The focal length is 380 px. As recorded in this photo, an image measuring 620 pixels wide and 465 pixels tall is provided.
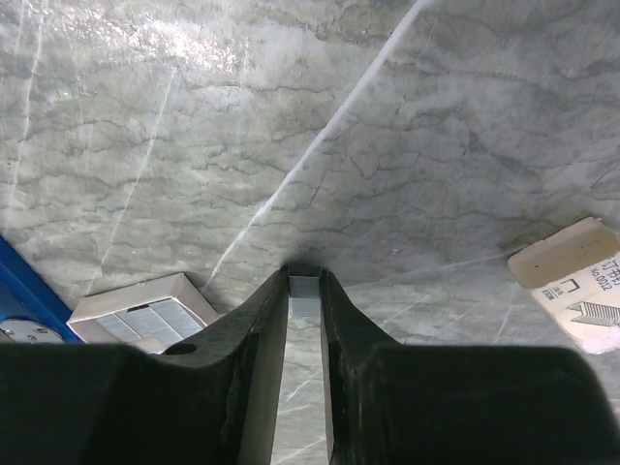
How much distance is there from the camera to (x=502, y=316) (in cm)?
16.1

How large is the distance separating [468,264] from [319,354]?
3.41 inches

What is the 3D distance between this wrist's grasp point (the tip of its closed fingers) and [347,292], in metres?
0.020

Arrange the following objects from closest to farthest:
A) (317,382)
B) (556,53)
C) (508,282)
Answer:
(556,53) < (508,282) < (317,382)

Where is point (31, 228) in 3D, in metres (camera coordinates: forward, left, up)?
(0.142, 0.108, 0.001)

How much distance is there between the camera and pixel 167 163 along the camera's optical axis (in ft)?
0.394

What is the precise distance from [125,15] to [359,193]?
3.13 inches

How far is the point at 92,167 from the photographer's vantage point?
123mm

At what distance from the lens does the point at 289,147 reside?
0.374ft

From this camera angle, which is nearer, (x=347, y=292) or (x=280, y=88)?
(x=280, y=88)

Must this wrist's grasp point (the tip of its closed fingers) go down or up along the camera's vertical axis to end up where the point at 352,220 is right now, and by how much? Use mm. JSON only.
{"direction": "up", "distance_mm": 22}

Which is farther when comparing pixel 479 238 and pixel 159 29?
pixel 479 238

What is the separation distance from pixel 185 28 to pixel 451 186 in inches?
3.44

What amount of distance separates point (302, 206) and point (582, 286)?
0.312ft

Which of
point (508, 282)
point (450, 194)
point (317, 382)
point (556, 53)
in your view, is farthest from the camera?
point (317, 382)

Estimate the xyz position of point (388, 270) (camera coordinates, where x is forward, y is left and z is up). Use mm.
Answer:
(146, -27, -15)

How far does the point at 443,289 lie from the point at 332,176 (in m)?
0.068

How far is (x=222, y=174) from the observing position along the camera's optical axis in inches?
4.80

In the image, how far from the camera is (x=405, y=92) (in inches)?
3.99

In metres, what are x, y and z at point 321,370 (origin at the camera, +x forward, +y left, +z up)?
(0.198, -0.002, -0.073)

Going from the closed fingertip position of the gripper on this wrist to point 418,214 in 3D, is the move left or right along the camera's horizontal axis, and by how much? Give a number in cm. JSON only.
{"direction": "right", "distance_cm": 3.9}

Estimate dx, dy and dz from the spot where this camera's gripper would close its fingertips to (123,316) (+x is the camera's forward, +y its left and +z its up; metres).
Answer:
(0.008, 0.075, -0.017)

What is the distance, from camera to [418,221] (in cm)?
13.0

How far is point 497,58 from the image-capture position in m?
0.094

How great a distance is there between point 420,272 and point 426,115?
6.4cm

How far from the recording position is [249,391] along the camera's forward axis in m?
0.065

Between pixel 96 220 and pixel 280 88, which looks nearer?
pixel 280 88
